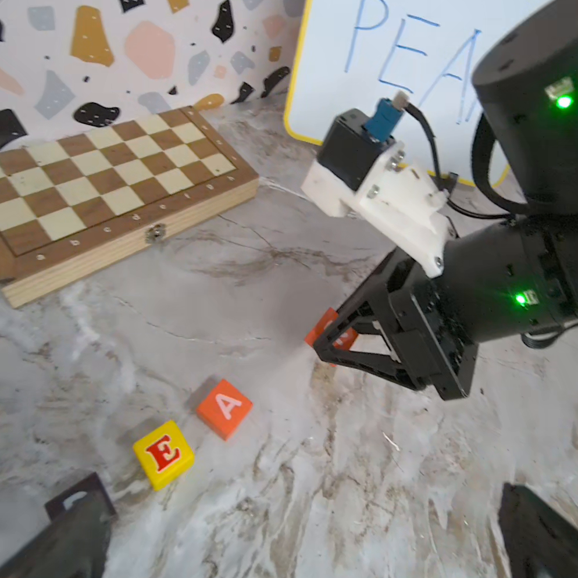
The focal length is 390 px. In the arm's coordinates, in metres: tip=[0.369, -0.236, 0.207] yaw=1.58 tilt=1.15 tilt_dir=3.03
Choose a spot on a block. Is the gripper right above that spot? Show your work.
Block: pixel (166, 456)
Going straight down, the gripper lands at: (229, 576)
Gap right in the image ≈ -0.049 m
Gap up in the image ≈ 0.057 m
Image right, in the arm's axes = (cos(yaw), sin(yaw)) = (cos(1.58), sin(1.58)) = (-0.009, 1.000)
Image up, in the arm's axes = (-sin(yaw), cos(yaw)) = (-1.000, -0.009)
Move = gap right × image right + gap up × image up = -0.049 × (-0.009, 1.000) + 0.057 × (-1.000, -0.009) = (-0.057, -0.050) m
New position = tip + move = (0.369, -0.236) + (-0.057, -0.050) = (0.312, -0.286) m
Distance to move = √((-0.057)² + (-0.050)²) = 0.076 m
Lined up (within 0.02 m)? 0.076 ≥ 0.02, so no
